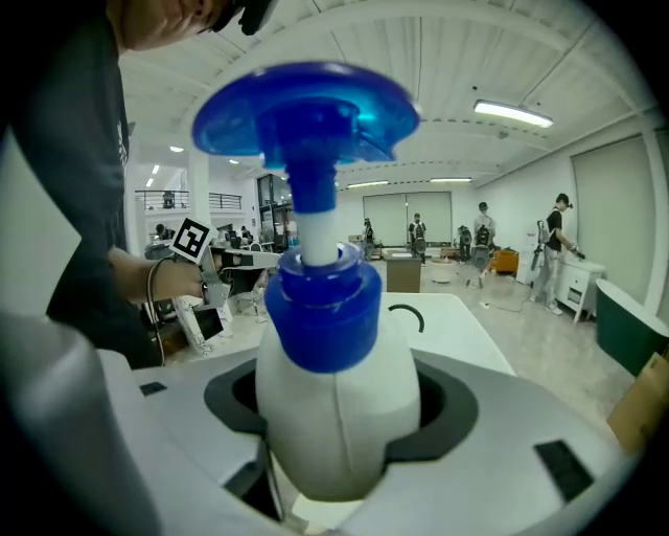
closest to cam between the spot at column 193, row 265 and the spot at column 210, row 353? The spot at column 193, row 265.
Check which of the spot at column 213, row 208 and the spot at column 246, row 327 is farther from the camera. The spot at column 213, row 208.
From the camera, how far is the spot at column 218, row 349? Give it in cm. 147 cm.
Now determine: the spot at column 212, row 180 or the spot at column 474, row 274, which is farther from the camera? The spot at column 212, row 180.
